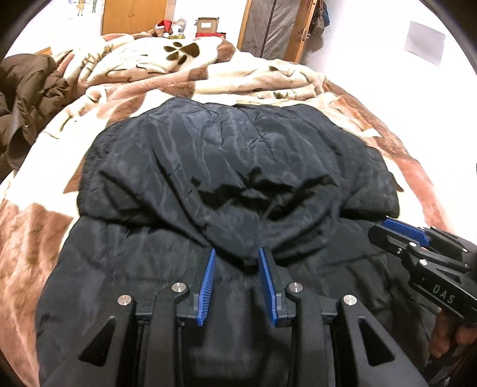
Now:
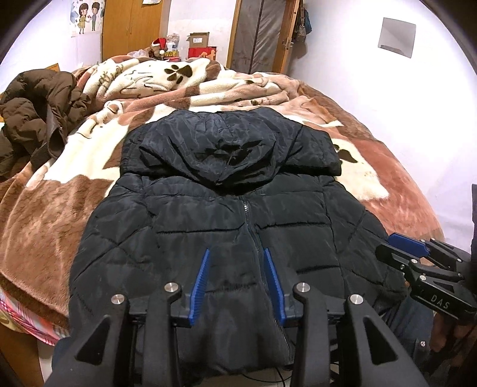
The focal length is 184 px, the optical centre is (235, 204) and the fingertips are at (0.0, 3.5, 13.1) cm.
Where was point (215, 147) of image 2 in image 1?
[244, 183]
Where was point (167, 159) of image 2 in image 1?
[149, 200]
